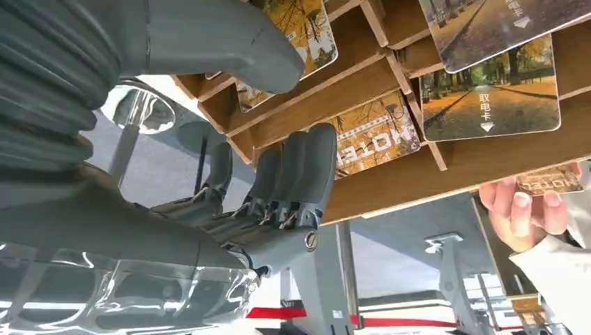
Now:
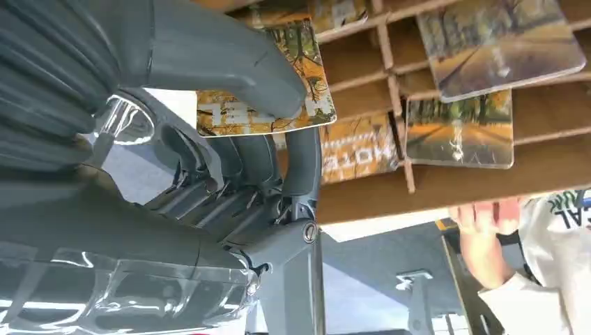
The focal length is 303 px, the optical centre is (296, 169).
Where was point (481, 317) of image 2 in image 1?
[515, 276]
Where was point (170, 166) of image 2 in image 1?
[194, 150]
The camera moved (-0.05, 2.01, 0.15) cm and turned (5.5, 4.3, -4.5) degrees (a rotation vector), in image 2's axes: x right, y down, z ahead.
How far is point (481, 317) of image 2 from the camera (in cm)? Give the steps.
In image 1: (515, 276)
Lens distortion: small
With the camera's turn undone = (515, 276) rotated by (-5.5, -4.3, 4.5) degrees = (480, 320)
Shift in y = 320 - 317 = 3 px, too small to triangulate
Estimated depth ~ 205.2 cm
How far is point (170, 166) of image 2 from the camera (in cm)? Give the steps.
In image 1: (194, 150)
Lens distortion: small
With the camera's turn undone = (194, 150) rotated by (-5.5, -4.3, 4.5) degrees = (169, 170)
Shift in y = 170 - 166 = 4 px, too small to triangulate
Estimated depth ~ 149.4 cm
